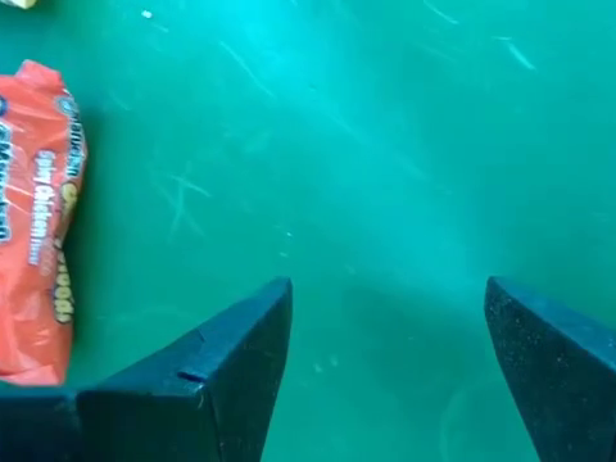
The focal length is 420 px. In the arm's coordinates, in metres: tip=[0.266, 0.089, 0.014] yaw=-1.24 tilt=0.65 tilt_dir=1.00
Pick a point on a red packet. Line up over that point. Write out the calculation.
Red packet: pixel (9, 295)
Where the gripper would land: (415, 300)
Offset right in the picture ≈ -0.146 m
Offset up in the picture ≈ 0.000 m
Picture right, in the arm's axes = (cos(yaw), sin(yaw)) = (cos(-1.24), sin(-1.24)) = (0.325, -0.946)
Picture up, in the arm's axes = (-sin(yaw), cos(yaw)) = (0.946, 0.325)
Move = offset right · picture right + offset up · picture up = -0.146 · (0.325, -0.946) + 0.000 · (0.946, 0.325) = (-0.047, 0.138) m
Goal = tip + move = (0.266, 0.089) + (-0.047, 0.138) = (0.219, 0.227) m
Distance to move = √((-0.047)² + 0.138²) = 0.146 m
Lined up already (within 0.02 m)? 0.146 ≥ 0.02, so no
